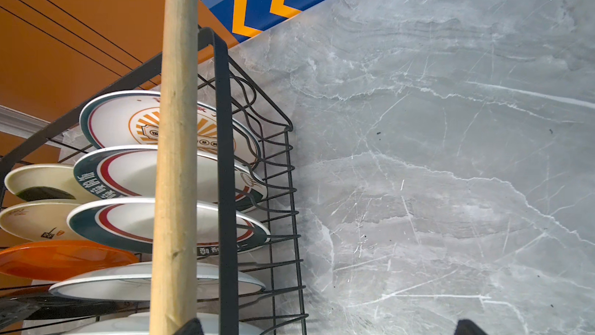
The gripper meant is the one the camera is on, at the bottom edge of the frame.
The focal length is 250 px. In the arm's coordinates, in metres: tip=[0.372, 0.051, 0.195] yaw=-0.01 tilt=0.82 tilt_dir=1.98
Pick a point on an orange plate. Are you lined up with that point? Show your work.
Orange plate: pixel (57, 258)
Going straight down, the gripper lands at: (399, 287)
Gap right in the image ~ -0.422 m
Gap up in the image ~ 0.032 m
Image right, in the arm's axes = (cos(yaw), sin(yaw)) = (cos(-0.01), sin(-0.01)) = (1.000, -0.010)
Image up, in the arm's axes = (-sin(yaw), cos(yaw)) = (0.010, 1.000)
Move = gap right * image right + gap up * image up = -0.422 * (1.000, -0.010) + 0.032 * (0.010, 1.000) = (-0.422, 0.036) m
Target = tip + move = (0.372, 0.051) + (-0.422, 0.036) = (-0.050, 0.087) m
Length of the move = sqrt((-0.422)**2 + 0.036**2) = 0.424 m
Lined up (within 0.02 m)? 0.424 >= 0.02, so no
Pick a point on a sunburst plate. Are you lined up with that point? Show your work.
Sunburst plate: pixel (114, 118)
Going straight down, the gripper lands at: (399, 287)
Gap right in the image ~ -0.247 m
Gap up in the image ~ 0.157 m
Image right, in the arm's axes = (cos(yaw), sin(yaw)) = (cos(-0.01), sin(-0.01)) = (1.000, -0.010)
Image up, in the arm's axes = (-sin(yaw), cos(yaw)) = (0.010, 1.000)
Move = gap right * image right + gap up * image up = -0.247 * (1.000, -0.010) + 0.157 * (0.010, 1.000) = (-0.245, 0.159) m
Target = tip + move = (0.372, 0.051) + (-0.245, 0.159) = (0.127, 0.210) m
Length of the move = sqrt((-0.245)**2 + 0.159**2) = 0.292 m
Lined up (within 0.02 m)? 0.292 >= 0.02, so no
